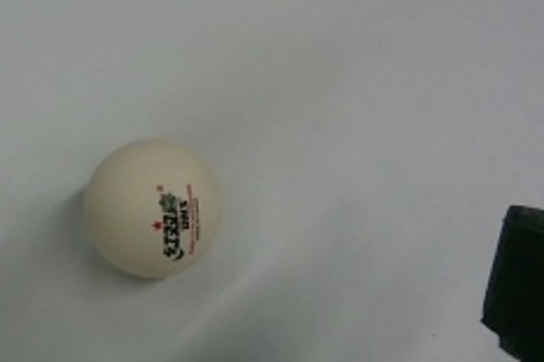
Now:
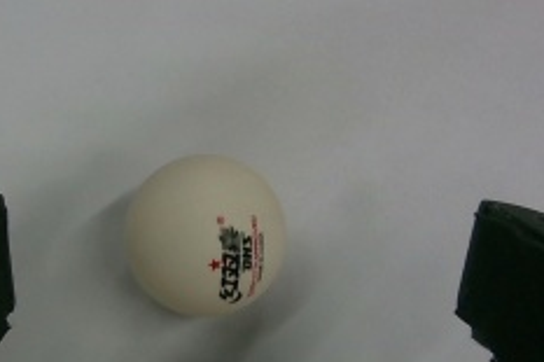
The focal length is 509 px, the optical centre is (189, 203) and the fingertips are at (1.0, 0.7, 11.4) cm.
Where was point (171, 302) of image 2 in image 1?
[127, 265]
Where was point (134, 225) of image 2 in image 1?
[90, 203]
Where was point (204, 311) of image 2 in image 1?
[155, 270]
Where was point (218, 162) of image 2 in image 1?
[158, 144]
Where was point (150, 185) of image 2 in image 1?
[101, 169]
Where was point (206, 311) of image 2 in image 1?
[158, 270]
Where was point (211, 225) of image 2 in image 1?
[152, 193]
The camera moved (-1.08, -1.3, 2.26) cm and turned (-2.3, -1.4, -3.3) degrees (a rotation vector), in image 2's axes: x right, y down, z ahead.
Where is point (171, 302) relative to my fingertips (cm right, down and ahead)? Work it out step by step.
In image 1: (127, 265)
Lens distortion: small
Without the rotation = (127, 265) rotated by (2.3, 1.4, 3.3) degrees = (137, 241)
Shift in y = 241 - 302 = -61 px
Pixels from centre = 241 - 203 = 38 px
Depth = (focal length * move down - pixels from centre * move ahead) / shift = (509 * (-1.3) - 38 * 2.26) / (-61) = (-661.7 - 85.88) / (-61) = -747.58 / (-61) = 12.3 cm
Right of the camera = (x - centre x) * depth / focal length = (171 - 189) * 12.3 / 509 = -0.4 cm
Down from the camera = (y - centre y) * depth / focal length = (302 - 203) * 12.3 / 509 = 2.4 cm
Offset = (right, down, depth) - fingertips = (-0.4, 2.4, 12.3) - (1.0, 0.7, 11.4) = (-1.4, 1.7, 0.9) cm
Between the fingers? no
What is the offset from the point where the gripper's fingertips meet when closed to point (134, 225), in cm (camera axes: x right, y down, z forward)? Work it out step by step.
In image 1: (90, 203)
Lens distortion: small
Without the rotation = (90, 203) rotated by (2.3, 1.4, 3.3) degrees = (103, 177)
Shift in y = 177 - 225 = -48 px
Pixels from centre = 177 - 203 = -26 px
Depth = (focal length * move down - pixels from centre * move ahead) / shift = (509 * (-1.3) - (-26) * 2.26) / (-48) = (-661.7 - (-58.76)) / (-48) = -602.94 / (-48) = 12.6 cm
Right of the camera = (x - centre x) * depth / focal length = (134 - 189) * 12.6 / 509 = -1.4 cm
Down from the camera = (y - centre y) * depth / focal length = (225 - 203) * 12.6 / 509 = 0.5 cm
Offset = (right, down, depth) - fingertips = (-1.4, 0.5, 12.6) - (1.0, 0.7, 11.4) = (-2.4, -0.2, 1.2) cm
Between the fingers? maybe
